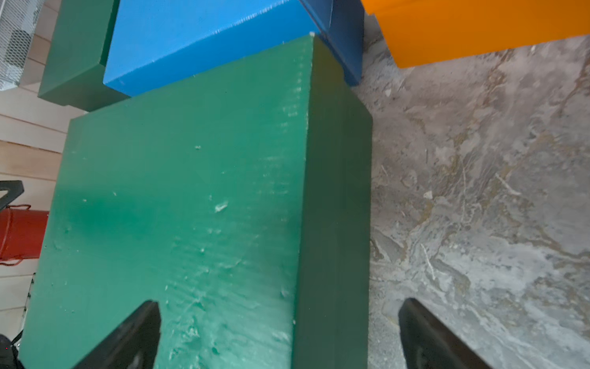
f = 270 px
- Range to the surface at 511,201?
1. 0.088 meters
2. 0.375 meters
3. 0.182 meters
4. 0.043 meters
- 3. 0.182 meters
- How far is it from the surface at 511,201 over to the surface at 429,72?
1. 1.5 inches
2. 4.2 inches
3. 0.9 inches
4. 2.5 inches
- 2. 4.2 inches
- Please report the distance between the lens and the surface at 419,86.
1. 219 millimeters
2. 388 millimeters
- 1. 219 millimeters
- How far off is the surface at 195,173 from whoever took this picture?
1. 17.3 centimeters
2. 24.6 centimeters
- 1. 17.3 centimeters
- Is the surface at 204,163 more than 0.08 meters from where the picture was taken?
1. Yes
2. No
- 1. Yes
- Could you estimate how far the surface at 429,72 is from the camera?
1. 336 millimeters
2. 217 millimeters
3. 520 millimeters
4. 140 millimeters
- 2. 217 millimeters
